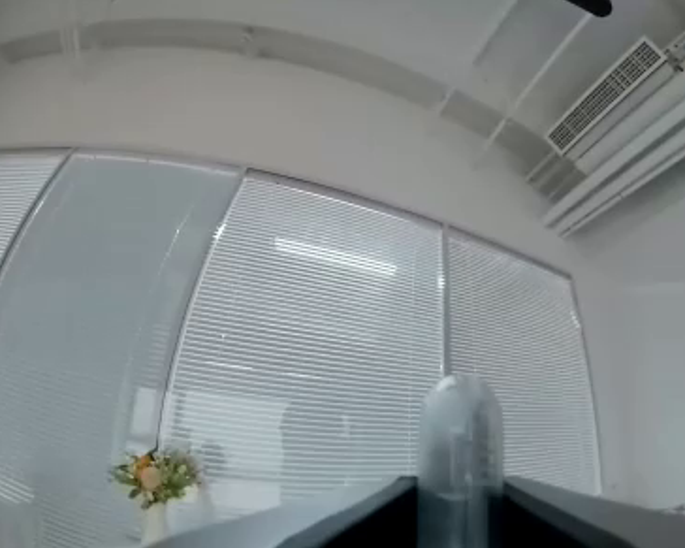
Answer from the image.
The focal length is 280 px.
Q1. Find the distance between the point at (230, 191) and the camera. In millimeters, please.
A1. I'd estimate 1326 millimeters.

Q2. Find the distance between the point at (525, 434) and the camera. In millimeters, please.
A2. I'd estimate 953 millimeters.

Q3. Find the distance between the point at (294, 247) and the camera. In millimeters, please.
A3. I'd estimate 1241 millimeters.

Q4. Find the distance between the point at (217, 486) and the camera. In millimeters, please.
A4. I'd estimate 782 millimeters.

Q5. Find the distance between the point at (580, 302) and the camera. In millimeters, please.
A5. I'd estimate 1369 millimeters.

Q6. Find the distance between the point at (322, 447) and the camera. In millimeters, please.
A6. I'd estimate 882 millimeters.

